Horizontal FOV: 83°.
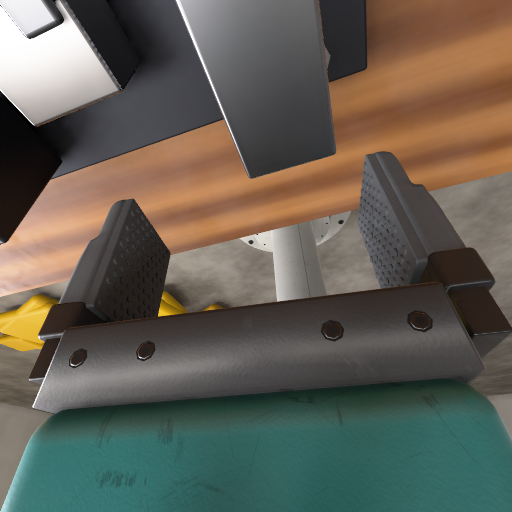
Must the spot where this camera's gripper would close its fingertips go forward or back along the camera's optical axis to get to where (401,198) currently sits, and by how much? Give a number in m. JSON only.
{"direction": "back", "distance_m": 0.040}

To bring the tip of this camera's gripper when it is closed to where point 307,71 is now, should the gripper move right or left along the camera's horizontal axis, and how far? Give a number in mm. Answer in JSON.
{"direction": "right", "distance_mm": 19}

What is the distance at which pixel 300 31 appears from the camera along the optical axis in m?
0.088

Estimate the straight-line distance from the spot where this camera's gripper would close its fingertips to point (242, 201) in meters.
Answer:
0.140

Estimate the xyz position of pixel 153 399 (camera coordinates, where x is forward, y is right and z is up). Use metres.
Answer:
(0.061, -0.022, -0.031)

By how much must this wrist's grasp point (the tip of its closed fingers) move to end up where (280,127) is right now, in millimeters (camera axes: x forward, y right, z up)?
(-18, 11, 30)

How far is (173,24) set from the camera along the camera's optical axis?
149 mm

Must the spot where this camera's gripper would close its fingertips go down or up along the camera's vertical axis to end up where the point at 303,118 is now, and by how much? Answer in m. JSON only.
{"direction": "up", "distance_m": 0.032}

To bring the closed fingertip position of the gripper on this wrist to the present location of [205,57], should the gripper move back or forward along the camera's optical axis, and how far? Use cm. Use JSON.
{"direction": "back", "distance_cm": 3.7}

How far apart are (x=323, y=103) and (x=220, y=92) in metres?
0.038

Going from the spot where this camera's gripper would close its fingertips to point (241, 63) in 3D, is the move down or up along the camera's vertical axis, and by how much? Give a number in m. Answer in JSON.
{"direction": "up", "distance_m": 0.043}

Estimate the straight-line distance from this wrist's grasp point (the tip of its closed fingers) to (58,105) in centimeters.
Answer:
11.0

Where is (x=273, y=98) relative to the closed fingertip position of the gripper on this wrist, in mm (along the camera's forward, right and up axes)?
(-26, 8, 36)

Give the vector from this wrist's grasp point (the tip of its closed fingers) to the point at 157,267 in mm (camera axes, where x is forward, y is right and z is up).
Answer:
(3, -44, -26)

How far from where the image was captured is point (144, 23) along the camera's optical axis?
0.149 m

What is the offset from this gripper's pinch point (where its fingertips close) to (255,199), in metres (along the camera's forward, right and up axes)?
(0.135, 0.001, 0.032)

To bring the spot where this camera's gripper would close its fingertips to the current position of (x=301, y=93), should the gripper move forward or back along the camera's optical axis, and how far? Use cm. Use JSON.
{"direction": "back", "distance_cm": 2.7}

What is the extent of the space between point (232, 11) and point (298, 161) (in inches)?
2.21

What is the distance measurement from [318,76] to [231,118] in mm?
34

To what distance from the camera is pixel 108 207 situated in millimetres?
267
